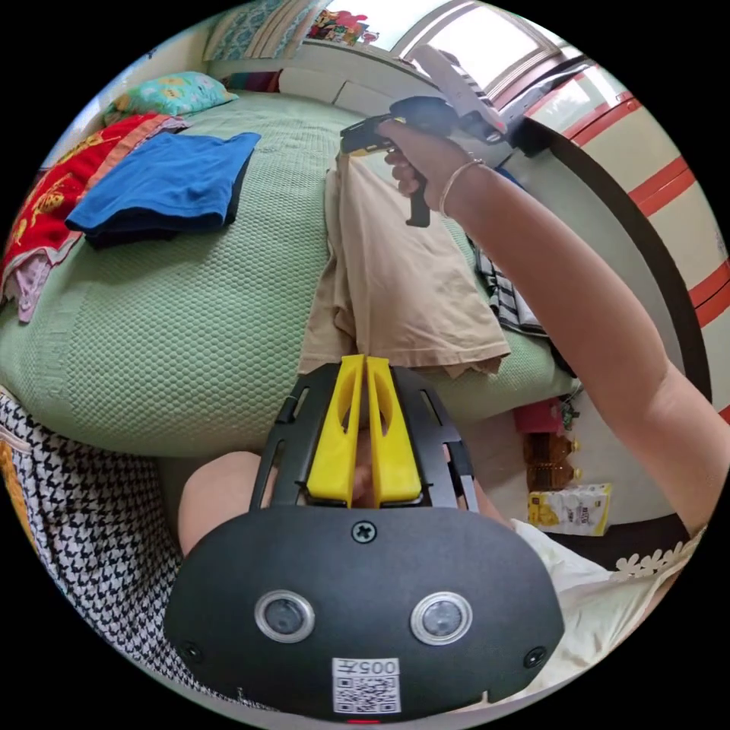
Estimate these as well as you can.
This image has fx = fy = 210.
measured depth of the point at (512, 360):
484 mm.
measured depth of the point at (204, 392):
216 mm.
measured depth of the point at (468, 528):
46 mm.
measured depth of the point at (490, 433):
1370 mm.
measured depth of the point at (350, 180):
333 mm.
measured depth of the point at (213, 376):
222 mm.
